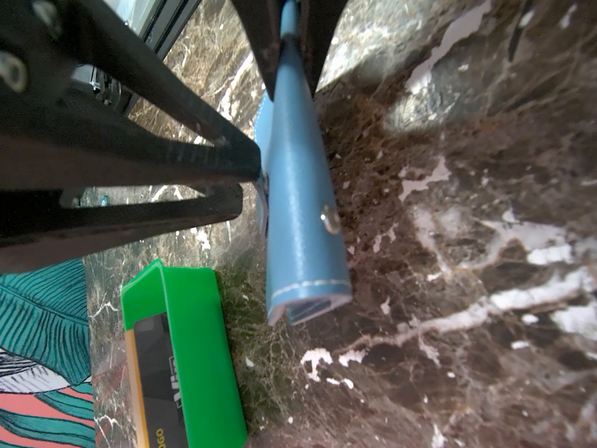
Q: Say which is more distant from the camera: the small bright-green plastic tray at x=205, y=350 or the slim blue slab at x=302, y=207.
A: the small bright-green plastic tray
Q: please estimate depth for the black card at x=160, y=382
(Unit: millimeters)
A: 161 millimetres
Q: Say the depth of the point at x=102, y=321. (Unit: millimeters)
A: 403 millimetres
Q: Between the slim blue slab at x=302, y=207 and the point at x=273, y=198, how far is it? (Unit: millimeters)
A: 11 millimetres
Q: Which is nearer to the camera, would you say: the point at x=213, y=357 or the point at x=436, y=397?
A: the point at x=436, y=397
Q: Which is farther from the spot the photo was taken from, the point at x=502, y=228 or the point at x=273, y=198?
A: the point at x=502, y=228
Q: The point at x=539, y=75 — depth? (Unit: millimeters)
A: 78 millimetres
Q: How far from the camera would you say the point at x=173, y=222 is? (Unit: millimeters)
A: 91 millimetres
